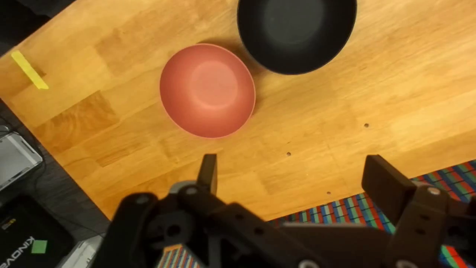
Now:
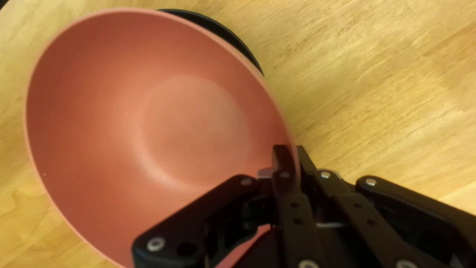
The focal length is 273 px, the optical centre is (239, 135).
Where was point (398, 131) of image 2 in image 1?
[456, 40]
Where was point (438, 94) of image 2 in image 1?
out of view
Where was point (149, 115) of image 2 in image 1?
out of view
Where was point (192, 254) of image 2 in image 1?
on the gripper
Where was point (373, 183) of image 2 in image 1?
on the gripper
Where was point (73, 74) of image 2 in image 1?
out of view
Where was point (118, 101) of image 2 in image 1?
out of view
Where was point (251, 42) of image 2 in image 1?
out of view
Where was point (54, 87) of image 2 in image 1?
out of view
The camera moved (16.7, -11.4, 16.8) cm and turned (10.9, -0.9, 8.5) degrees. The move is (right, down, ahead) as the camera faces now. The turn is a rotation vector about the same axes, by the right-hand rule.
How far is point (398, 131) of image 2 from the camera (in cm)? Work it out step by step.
Match in image 1: (456, 40)
Lens distortion: small
Corrected for the turn = (456, 40) rotated by (-10.9, 0.9, -8.5) degrees = (439, 65)
Parallax in y = 65 - 131 = -66 px
Pixels from centre = 65 - 135 = -70 px
Depth = (focal length * move down - pixels from centre * move ahead) / parallax = (273 * (-11.4) - (-70) * 16.8) / (-66) = (-3112.2 - (-1176)) / (-66) = -1936.2 / (-66) = 29.3 cm
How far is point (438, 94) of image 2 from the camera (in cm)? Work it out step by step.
Match in image 1: out of view, so can't triangulate
Estimated depth: about 27.9 cm
